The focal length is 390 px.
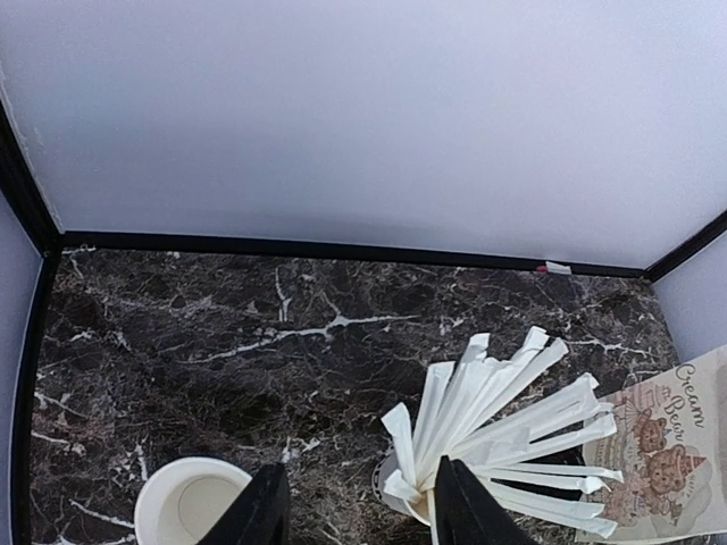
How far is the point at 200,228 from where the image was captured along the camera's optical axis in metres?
0.462

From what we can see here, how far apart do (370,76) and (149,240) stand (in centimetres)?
33.0

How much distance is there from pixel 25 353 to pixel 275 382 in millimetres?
306

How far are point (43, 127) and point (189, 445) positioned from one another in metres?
0.350

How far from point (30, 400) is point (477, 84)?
55.6 cm

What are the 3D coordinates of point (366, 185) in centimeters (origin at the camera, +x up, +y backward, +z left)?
(10.0, -43.3, -1.4)

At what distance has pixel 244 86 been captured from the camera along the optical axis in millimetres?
299

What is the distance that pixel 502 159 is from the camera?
416 mm

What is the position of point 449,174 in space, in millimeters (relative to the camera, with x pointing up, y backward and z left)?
(115, -431, -110)

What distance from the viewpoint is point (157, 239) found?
1.467 feet

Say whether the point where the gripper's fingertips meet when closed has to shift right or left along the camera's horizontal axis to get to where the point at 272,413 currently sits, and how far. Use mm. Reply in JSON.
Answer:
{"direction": "left", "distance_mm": 88}

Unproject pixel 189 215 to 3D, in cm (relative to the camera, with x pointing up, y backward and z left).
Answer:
(7.1, -43.7, 19.8)

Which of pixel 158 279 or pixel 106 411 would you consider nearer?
pixel 106 411

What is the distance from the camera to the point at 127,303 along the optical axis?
38.9 centimetres

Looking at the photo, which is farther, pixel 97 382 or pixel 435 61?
pixel 97 382

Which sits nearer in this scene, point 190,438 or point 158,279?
point 190,438

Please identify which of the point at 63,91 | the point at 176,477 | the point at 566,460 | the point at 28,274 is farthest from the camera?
the point at 566,460

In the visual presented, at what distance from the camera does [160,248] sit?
0.437 m

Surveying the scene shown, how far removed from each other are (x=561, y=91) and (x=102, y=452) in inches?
23.21

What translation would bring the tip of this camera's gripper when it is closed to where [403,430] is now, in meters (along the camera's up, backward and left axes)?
(-0.032, -0.109, -0.025)

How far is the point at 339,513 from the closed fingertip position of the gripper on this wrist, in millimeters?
319

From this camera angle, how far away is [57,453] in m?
0.287

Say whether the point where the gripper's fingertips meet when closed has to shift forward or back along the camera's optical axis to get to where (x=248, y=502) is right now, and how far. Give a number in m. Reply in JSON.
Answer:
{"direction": "back", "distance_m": 0.021}

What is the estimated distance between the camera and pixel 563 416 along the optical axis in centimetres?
23.8

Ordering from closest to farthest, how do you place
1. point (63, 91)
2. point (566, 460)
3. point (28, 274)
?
1. point (63, 91)
2. point (28, 274)
3. point (566, 460)

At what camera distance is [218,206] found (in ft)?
1.407

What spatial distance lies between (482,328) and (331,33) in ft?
1.345
